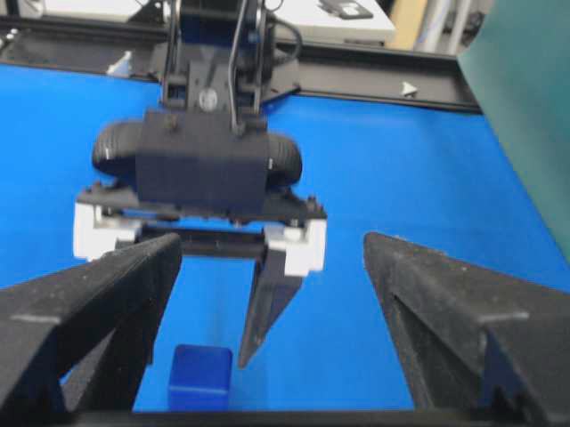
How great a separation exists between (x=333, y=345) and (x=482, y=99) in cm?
49.3

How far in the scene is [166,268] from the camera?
0.143m

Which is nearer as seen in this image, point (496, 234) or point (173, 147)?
point (173, 147)

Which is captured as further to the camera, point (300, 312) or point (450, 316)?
point (300, 312)

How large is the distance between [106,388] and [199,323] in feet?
1.169

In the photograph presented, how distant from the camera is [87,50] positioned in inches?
32.58

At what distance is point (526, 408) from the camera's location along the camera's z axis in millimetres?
82

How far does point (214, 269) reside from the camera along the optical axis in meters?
0.519

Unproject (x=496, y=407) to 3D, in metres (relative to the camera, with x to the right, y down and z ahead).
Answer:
(0.032, 0.028, 0.085)

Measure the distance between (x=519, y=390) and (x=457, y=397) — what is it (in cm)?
3.2

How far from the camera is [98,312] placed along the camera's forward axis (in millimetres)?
104

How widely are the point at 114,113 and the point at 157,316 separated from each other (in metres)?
0.595

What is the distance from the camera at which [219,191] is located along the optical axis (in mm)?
256

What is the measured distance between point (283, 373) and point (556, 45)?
492 mm

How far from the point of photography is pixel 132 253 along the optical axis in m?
0.130

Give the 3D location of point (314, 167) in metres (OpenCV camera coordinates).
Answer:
(0.038, -0.061, 0.657)

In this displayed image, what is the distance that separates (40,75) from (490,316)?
2.464ft

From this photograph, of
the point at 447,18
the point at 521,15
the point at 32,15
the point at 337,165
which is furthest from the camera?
the point at 447,18

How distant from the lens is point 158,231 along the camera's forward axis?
293mm

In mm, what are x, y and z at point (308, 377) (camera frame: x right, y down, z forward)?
(21, 120, 446)

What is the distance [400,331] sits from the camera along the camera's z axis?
137mm

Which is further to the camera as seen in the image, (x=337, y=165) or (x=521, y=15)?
(x=521, y=15)

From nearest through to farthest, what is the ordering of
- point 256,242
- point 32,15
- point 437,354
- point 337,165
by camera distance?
point 437,354 < point 256,242 < point 337,165 < point 32,15
